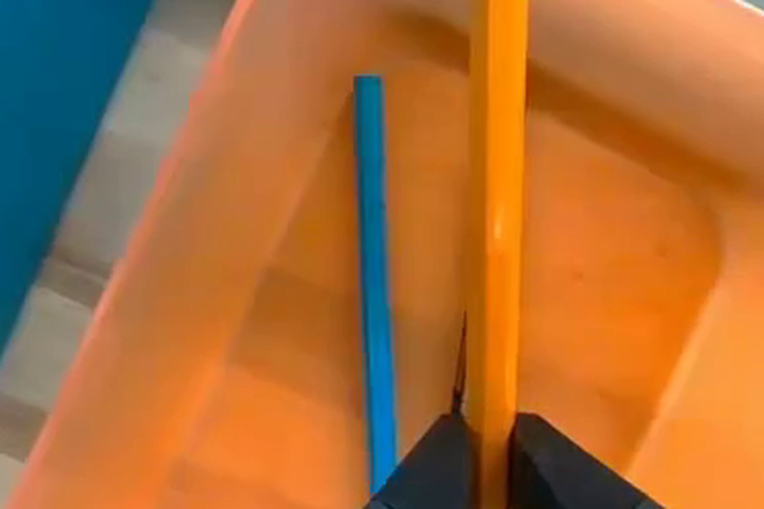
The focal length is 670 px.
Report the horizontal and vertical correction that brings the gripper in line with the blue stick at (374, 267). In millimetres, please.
25 mm left, 11 mm up

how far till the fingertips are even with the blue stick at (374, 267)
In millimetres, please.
68 mm

